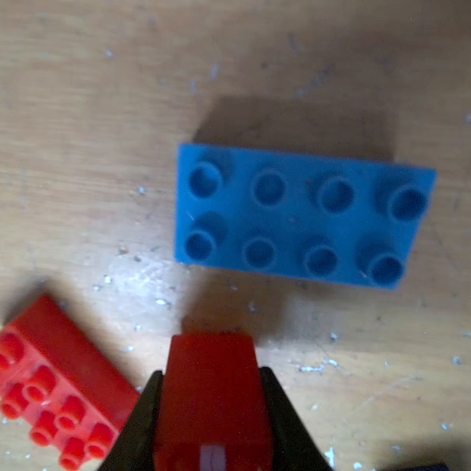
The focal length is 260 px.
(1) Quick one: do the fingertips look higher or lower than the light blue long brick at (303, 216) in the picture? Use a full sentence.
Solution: The fingertips are lower in the picture.
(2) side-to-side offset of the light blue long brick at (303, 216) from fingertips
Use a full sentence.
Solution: Seen from the wrist camera, the light blue long brick at (303, 216) is offset from the fingertips by 0.027 m right.
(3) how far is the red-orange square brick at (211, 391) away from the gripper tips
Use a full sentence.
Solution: The red-orange square brick at (211, 391) lies roughly 0.016 m from the fingertips.
